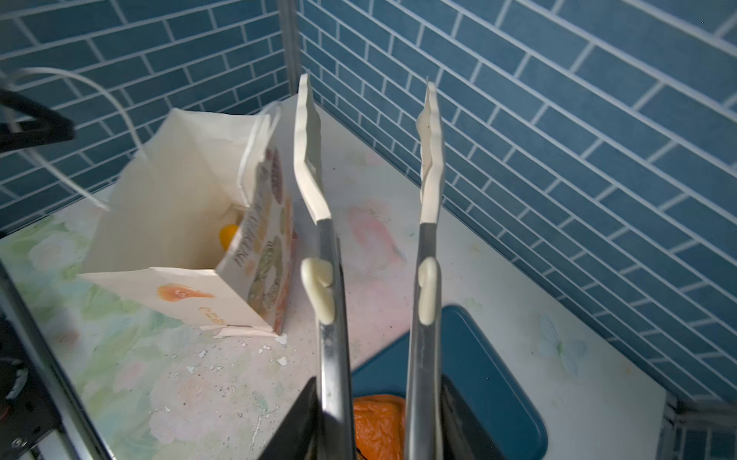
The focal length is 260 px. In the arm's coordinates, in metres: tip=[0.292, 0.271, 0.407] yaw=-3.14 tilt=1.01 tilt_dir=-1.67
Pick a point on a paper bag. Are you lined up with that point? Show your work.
Paper bag: at (175, 270)
Going straight down, the gripper lands at: (334, 404)
Error right in the picture ≈ -0.155 m
Error up in the picture ≈ 0.092 m
Picture right, in the arm's axes = (cos(yaw), sin(yaw)) = (cos(-3.14), sin(-3.14)) = (-1.000, -0.002)
Picture up, in the arm's axes = (-sin(yaw), cos(yaw)) = (0.002, -1.000)
Move = error right × picture right + error up × picture up = -0.155 × (-1.000, -0.002) + 0.092 × (0.002, -1.000) = (0.155, -0.092) m
New position = tip + move = (0.292, 0.271) + (0.155, -0.092) = (0.447, 0.179) m
Distance to move = √(0.155² + (-0.092)²) = 0.180 m
Lined up (within 0.02 m)? 0.180 ≥ 0.02, so no
